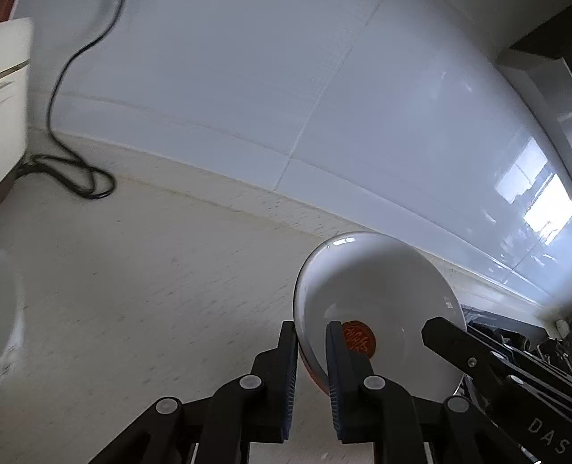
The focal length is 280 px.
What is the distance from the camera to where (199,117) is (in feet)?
0.99

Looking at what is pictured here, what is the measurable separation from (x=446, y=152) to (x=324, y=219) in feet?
0.68

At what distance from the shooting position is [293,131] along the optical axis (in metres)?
0.32

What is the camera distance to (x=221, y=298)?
0.24 meters

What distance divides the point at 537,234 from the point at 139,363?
0.74 meters

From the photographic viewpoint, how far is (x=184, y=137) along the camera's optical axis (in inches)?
12.41

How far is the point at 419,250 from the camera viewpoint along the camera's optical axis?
44.1cm

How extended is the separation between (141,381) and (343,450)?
16.0 cm

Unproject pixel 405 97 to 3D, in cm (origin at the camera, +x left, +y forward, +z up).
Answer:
(-14.3, 28.7, 17.0)

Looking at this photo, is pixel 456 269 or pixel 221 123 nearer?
pixel 221 123

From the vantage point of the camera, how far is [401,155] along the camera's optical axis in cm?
33.6

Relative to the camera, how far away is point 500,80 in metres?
0.25

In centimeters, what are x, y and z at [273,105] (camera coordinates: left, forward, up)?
(1.7, 29.8, 14.9)

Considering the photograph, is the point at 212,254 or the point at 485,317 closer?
the point at 212,254

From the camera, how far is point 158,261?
9.52 inches

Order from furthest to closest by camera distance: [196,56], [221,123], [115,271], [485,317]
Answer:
1. [485,317]
2. [221,123]
3. [196,56]
4. [115,271]

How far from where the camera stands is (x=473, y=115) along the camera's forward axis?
0.29 m

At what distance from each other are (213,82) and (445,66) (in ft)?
0.93

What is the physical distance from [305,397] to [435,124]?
0.35 m

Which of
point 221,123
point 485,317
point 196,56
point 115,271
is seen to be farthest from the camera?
point 485,317

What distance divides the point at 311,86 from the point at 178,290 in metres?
0.26

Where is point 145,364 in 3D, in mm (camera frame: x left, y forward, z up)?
(105, 163, -94)

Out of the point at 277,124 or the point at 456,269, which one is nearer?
the point at 277,124
